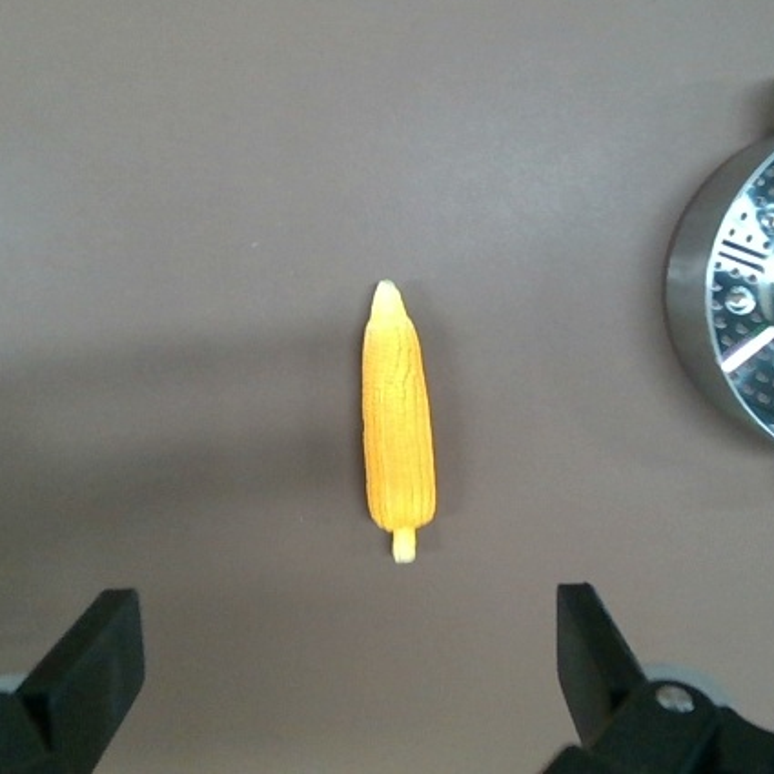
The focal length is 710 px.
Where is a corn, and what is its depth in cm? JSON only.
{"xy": [396, 405], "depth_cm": 49.1}
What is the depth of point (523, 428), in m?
0.533
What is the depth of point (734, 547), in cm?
54.0
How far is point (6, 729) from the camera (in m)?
0.099
